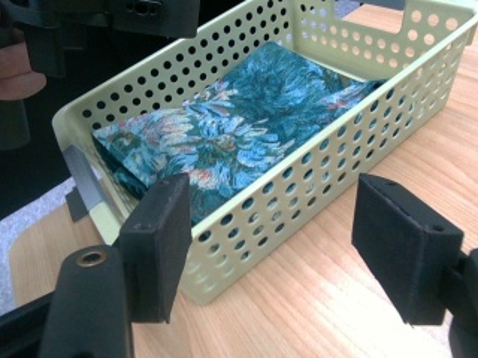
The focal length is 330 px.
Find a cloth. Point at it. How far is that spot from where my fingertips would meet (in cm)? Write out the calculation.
Where the fingertips would meet: at (269, 203), depth: about 11.2 cm
Cloth: at (242, 126), depth: about 29.4 cm
Ahead = object depth - fingertip depth = 29.4 - 11.2 = 18.2 cm
Right of the fingertips: about -1.0 cm
Down from the fingertips: about -5.7 cm
Total distance = sqrt(ahead^2 + right^2 + down^2) = sqrt(18.2^2 + (-1.0)^2 + (-5.7)^2) = 19.1 cm
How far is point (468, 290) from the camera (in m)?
0.07
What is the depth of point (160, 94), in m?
0.33
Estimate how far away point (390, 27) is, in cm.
38.5
